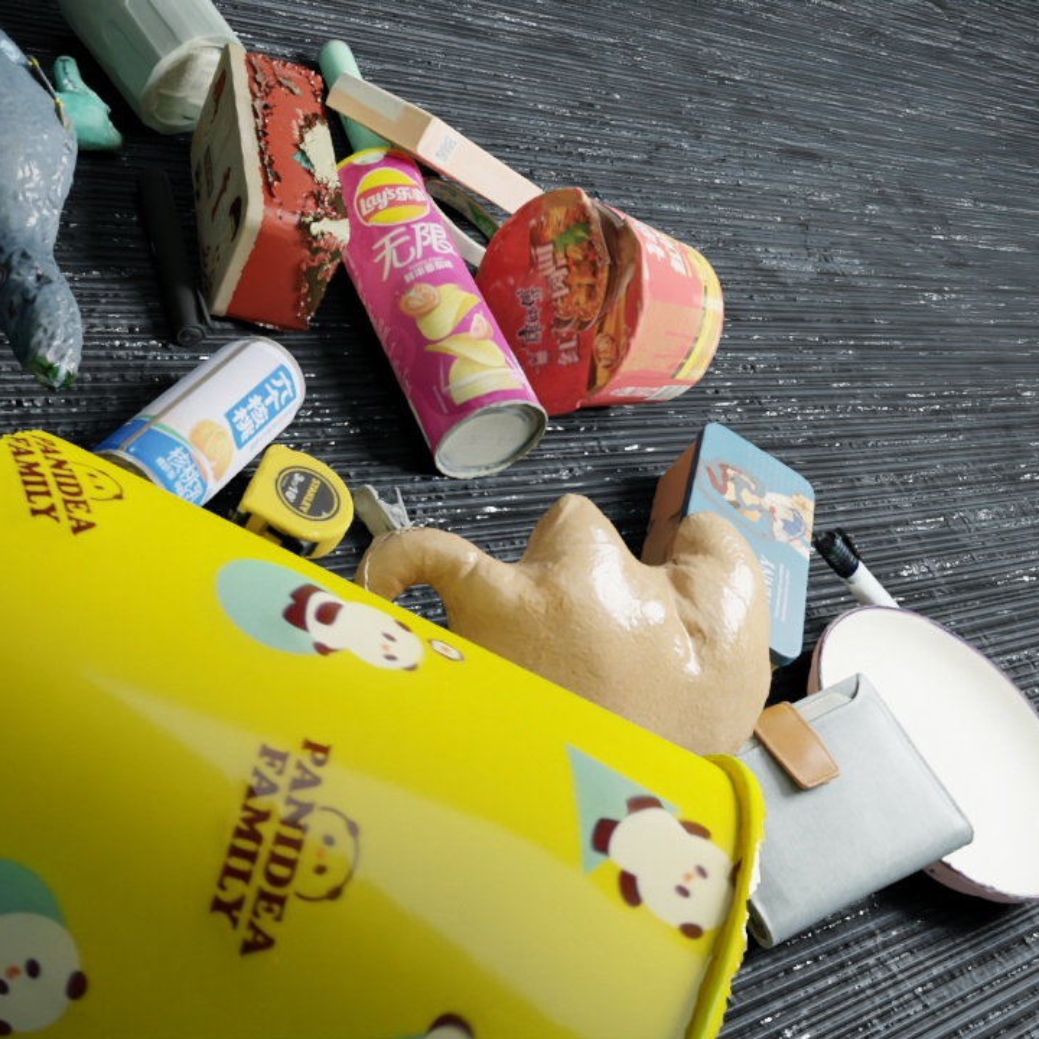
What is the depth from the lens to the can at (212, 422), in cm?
65.5
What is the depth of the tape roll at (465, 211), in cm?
91.4
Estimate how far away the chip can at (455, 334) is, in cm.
79.7
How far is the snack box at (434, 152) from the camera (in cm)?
88.8
